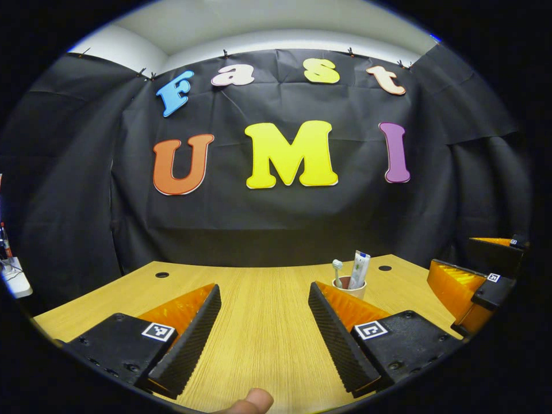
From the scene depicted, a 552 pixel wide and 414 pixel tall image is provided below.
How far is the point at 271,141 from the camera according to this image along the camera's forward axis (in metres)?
0.687

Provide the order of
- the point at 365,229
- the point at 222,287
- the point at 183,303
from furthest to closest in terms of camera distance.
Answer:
the point at 365,229, the point at 222,287, the point at 183,303

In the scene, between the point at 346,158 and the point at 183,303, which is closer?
the point at 183,303

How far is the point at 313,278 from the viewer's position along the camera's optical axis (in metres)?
0.595

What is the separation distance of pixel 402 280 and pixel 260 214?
0.601 metres

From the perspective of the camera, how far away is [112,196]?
0.642m

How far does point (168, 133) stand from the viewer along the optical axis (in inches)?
27.06

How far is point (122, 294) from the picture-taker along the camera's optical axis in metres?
0.360

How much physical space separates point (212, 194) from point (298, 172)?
13.97 inches

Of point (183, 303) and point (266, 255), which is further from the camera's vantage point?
point (266, 255)

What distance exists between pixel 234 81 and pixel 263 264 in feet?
3.033

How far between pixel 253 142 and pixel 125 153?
646mm

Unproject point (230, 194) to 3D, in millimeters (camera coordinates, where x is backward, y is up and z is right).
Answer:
(-702, 58, -178)

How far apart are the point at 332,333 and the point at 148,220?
0.866m

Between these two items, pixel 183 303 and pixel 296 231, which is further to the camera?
pixel 296 231

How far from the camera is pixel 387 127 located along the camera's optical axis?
0.668m

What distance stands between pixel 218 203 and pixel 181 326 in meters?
0.660

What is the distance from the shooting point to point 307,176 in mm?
694

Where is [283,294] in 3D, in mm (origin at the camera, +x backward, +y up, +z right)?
(-488, -292, 24)

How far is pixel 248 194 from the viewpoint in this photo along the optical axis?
0.705 meters

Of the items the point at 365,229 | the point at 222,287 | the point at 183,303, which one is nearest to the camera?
the point at 183,303

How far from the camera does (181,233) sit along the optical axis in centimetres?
69.4

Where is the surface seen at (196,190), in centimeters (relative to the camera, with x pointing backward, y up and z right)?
(-69.5, 7.7, -32.2)
